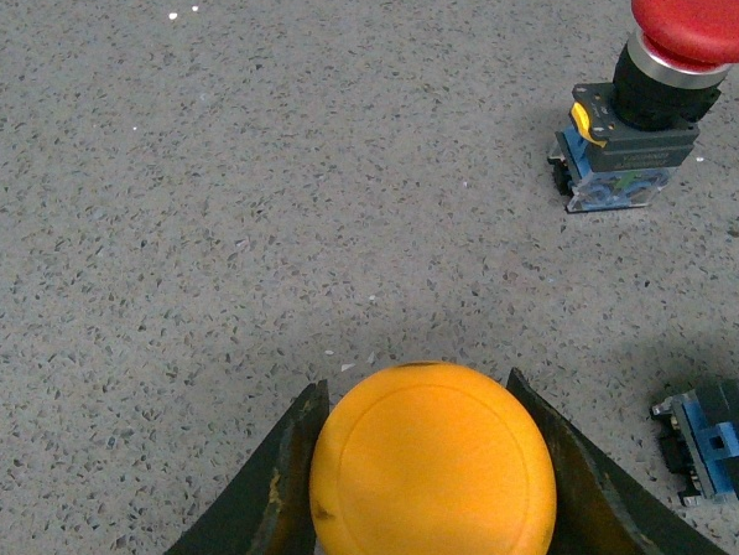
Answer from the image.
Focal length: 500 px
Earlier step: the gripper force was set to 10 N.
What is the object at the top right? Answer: It is a red push button with a black neck mounted on a contact block.
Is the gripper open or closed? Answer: The gripper is partly closed, with its fingers around something.
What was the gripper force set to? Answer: 10 N
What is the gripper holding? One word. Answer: Button
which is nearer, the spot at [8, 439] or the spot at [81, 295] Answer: spot at [8, 439]
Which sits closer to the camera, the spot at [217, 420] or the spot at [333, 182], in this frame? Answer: spot at [217, 420]
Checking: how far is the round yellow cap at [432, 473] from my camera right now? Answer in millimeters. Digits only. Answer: 72
